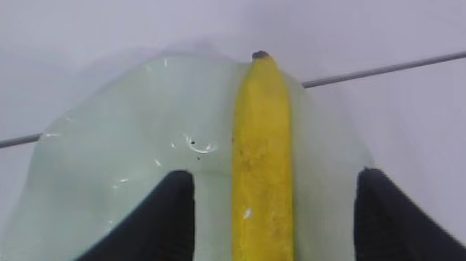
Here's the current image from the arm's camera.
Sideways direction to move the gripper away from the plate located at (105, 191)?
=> right
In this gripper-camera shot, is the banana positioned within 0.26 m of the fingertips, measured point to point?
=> yep
